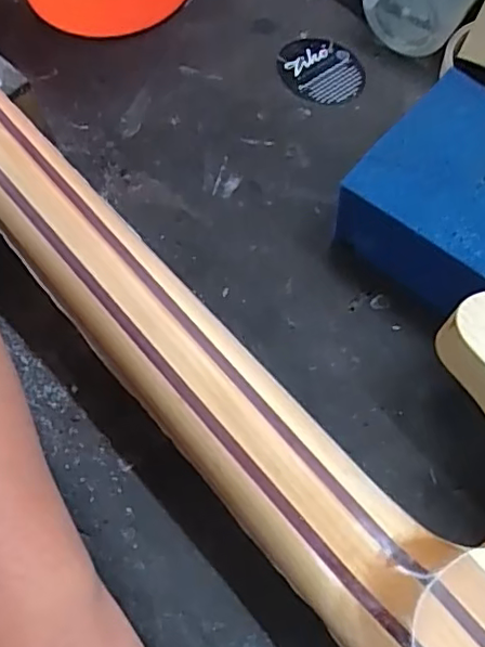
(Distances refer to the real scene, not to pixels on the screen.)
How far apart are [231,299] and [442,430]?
0.135 meters

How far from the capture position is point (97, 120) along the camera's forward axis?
0.418m

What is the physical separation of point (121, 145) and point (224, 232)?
0.097 m

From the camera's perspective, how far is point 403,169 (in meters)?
0.315

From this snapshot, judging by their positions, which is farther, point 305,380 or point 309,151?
point 309,151

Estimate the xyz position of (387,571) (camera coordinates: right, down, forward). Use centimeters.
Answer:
(5.6, 9.6, 23.8)

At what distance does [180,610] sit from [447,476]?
0.472 feet

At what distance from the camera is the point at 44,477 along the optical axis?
29.3 cm

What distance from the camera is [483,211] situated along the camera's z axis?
0.991ft

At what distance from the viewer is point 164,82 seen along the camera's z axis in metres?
0.432

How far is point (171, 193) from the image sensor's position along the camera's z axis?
39.0 centimetres

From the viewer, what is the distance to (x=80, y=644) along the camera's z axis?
10.16 inches

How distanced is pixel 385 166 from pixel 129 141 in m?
0.179

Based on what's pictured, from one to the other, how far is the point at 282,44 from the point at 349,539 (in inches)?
13.47

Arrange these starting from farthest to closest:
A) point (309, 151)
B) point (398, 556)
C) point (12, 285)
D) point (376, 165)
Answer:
point (309, 151)
point (12, 285)
point (376, 165)
point (398, 556)

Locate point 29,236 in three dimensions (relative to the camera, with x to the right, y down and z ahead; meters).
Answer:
(-0.104, -0.043, 0.313)

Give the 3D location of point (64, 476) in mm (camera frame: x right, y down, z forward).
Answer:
(-90, 78, 323)

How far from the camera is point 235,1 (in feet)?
1.500

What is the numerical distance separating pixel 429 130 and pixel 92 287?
0.191 metres

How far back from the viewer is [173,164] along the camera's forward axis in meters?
0.400

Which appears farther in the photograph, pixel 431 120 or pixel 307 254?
pixel 307 254

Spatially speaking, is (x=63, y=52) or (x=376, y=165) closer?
(x=376, y=165)

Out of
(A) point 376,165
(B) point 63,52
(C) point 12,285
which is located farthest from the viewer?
(B) point 63,52
